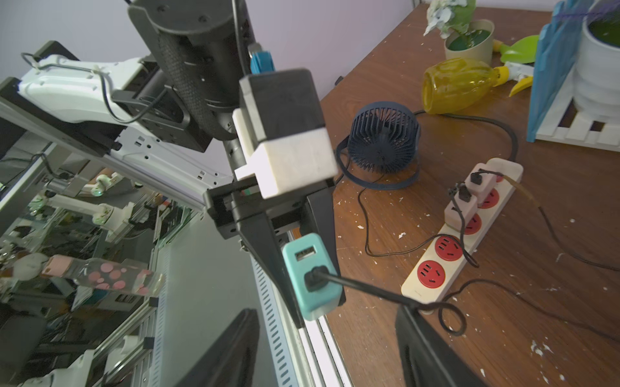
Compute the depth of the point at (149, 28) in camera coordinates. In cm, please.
14.4
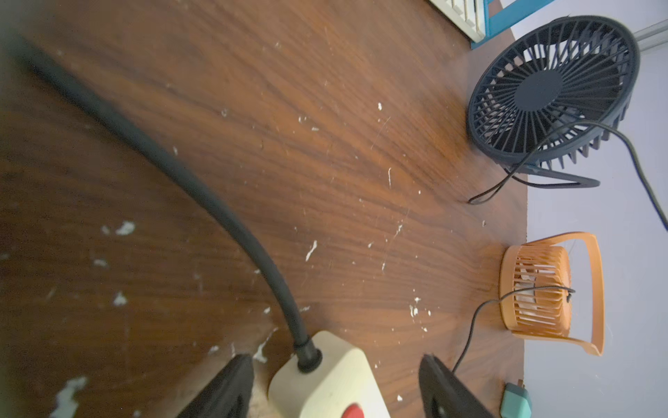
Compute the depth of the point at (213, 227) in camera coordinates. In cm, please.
10.5
